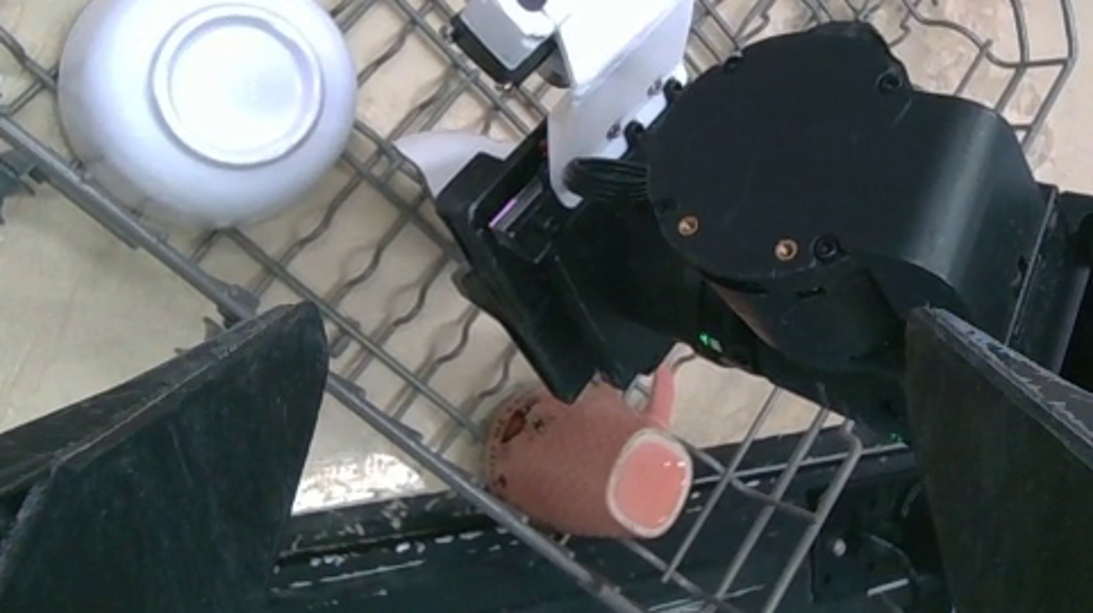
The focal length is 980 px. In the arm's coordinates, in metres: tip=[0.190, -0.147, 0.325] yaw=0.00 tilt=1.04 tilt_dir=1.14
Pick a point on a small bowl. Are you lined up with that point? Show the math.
Small bowl: at (210, 80)
Where the gripper would land if lowered straight down: (190, 254)
Gap right in the image: about -0.007 m (as if seen from straight overhead; perspective puts the point's pixel right of the landing spot)
Gap up in the image: about 0.065 m
Image right, in the arm's axes = (cos(yaw), sin(yaw)) = (cos(0.00), sin(0.00)) = (1.000, 0.000)
Image up, in the arm's axes = (-sin(yaw), cos(yaw)) = (0.000, 1.000)
Move = gap right * image right + gap up * image up = -0.007 * (1.000, 0.000) + 0.065 * (0.000, 1.000) = (-0.007, 0.065) m
Goal = tip + move = (0.190, -0.147) + (-0.007, 0.065) = (0.183, -0.082) m
Length of the move = sqrt((-0.007)^2 + 0.065^2) = 0.065 m
Lined up (within 0.02 m)? 0.065 >= 0.02, so no
